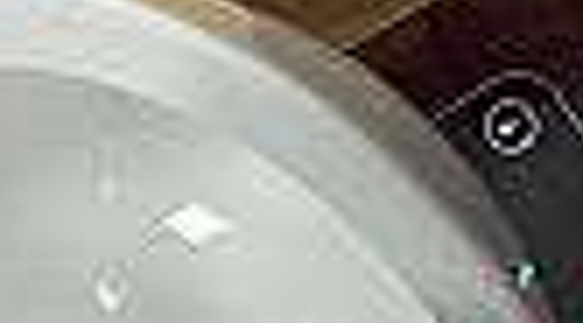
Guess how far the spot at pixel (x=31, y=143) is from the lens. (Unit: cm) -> 16.1
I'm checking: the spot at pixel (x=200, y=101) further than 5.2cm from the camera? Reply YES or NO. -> YES
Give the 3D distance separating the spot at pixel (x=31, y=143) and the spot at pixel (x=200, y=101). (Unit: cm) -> 6.3
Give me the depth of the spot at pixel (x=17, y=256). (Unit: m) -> 0.189
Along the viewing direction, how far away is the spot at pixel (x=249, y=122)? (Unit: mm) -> 117
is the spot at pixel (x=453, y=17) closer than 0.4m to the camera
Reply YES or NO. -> NO
